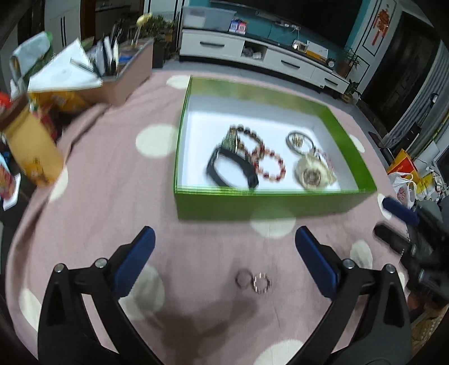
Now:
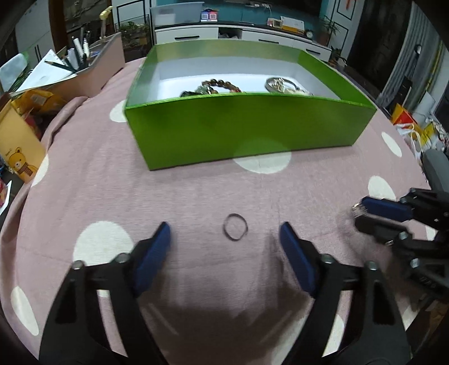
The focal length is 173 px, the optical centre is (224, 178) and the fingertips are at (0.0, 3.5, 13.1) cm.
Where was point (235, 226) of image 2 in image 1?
[244, 279]
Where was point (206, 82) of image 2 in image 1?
[234, 129]
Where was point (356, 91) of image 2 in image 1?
[364, 168]
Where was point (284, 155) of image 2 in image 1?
[289, 221]
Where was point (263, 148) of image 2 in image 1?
[275, 216]
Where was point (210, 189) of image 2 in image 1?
[228, 246]
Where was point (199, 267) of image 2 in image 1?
[214, 308]
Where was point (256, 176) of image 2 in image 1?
[264, 240]
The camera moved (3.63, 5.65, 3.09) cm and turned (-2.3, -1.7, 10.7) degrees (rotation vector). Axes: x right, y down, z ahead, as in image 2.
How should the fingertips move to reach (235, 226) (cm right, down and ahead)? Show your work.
Match in image 1: (244, 279)
Lens distortion: too large to triangulate
Depth ≈ 13.6 cm
Right of the camera = (x - centre x) × depth / focal length = (235 - 224) × 13.6 / 173 = 0.9 cm
Down from the camera = (y - centre y) × depth / focal length = (226 - 178) × 13.6 / 173 = 3.8 cm
From the fingertips = (right, down, depth) - fingertips = (0.9, 3.8, 13.6) - (0.0, 3.5, 13.1) = (0.9, 0.3, 0.5) cm
Between the fingers? yes
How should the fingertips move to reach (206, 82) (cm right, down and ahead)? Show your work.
Match in image 1: (234, 129)
Lens distortion: too large to triangulate
Depth ≈ 24.6 cm
Right of the camera ≈ -2.8 cm
Down from the camera ≈ -15.3 cm
From the fingertips = (right, down, depth) - fingertips = (-2.8, -15.3, 24.6) - (0.0, 3.5, 13.1) = (-2.8, -18.8, 11.5) cm
Between the fingers? no
